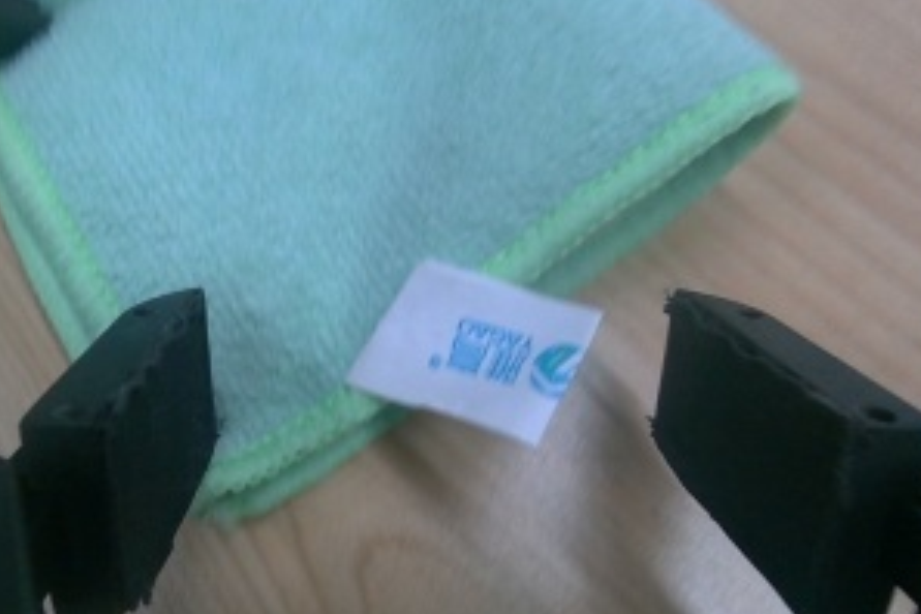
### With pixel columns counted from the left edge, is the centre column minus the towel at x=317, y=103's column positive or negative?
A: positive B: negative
A

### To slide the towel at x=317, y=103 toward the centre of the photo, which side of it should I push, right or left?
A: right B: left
B

